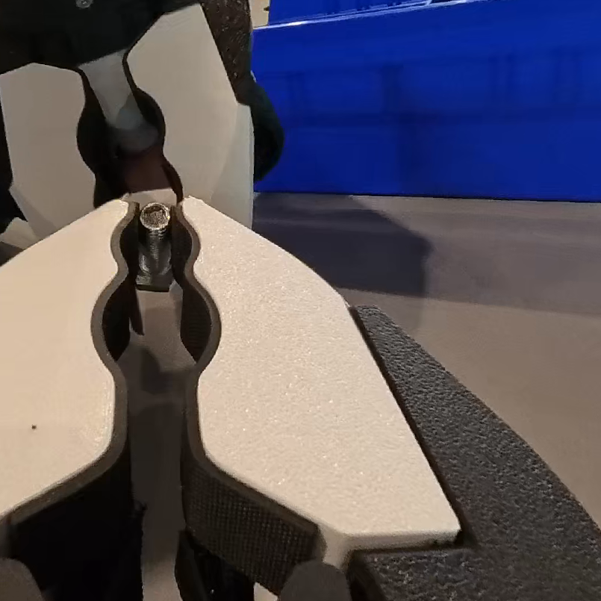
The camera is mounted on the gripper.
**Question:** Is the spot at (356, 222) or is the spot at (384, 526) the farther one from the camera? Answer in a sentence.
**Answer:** The farther one is the spot at (356, 222).

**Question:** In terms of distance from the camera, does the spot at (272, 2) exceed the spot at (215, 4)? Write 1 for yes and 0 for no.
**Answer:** 1

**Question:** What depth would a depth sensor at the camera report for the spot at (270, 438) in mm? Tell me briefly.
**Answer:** Roughly 75 mm from the viewpoint.

